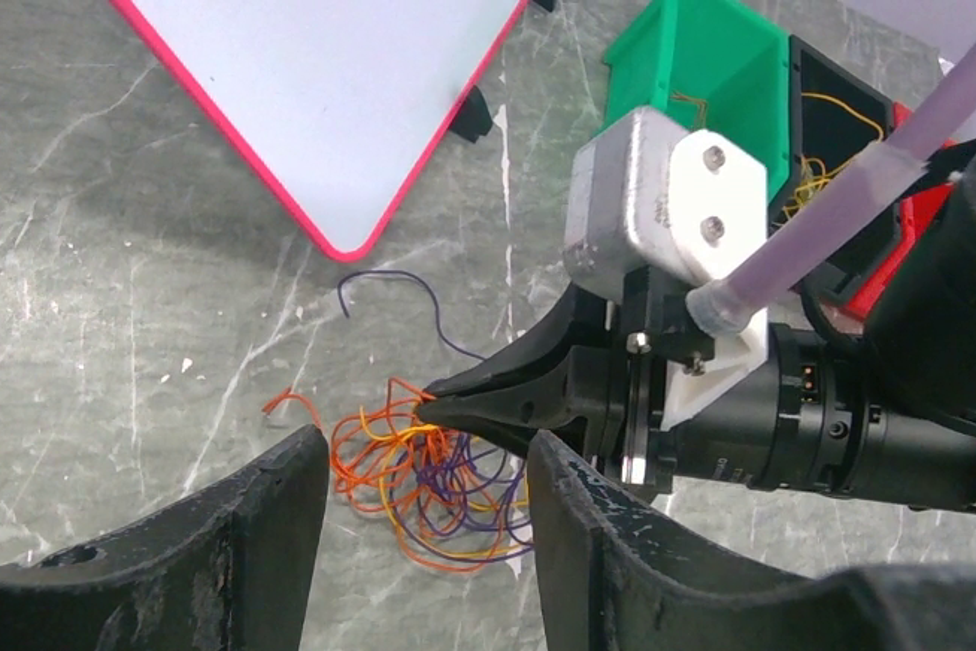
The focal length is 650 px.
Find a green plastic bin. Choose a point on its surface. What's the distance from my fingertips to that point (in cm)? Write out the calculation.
Where the fingertips would meet: at (427, 438), depth ≈ 14.9 cm
Green plastic bin: at (699, 48), depth ≈ 51.9 cm
Forward = object depth − fingertip depth = 51.9 − 14.9 = 37.0 cm
Right of the fingertips ≈ 20.6 cm
Down from the fingertips ≈ -27.2 cm
Total distance = √(forward² + right² + down²) = √(37.0² + 20.6² + (-27.2)²) = 50.3 cm
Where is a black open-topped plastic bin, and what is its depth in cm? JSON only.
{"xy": [834, 135], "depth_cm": 55.8}
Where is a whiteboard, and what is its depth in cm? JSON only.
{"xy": [330, 82], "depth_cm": 33.4}
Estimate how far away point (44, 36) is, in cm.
35.0
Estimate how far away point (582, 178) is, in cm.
16.5
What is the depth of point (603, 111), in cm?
51.1
